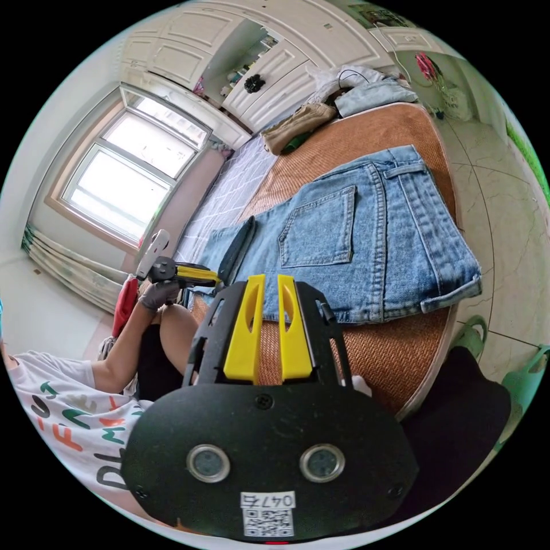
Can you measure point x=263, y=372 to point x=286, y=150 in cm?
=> 87cm
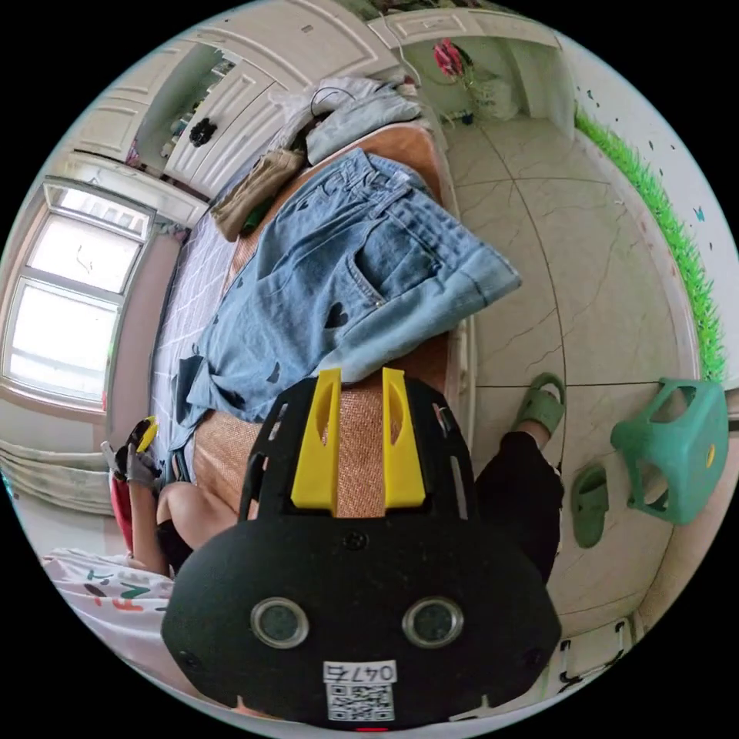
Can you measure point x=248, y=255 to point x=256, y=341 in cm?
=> 38cm
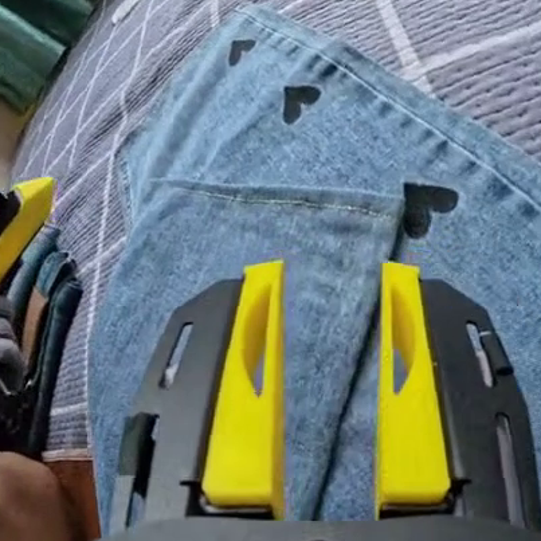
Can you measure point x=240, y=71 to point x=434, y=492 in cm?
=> 32cm
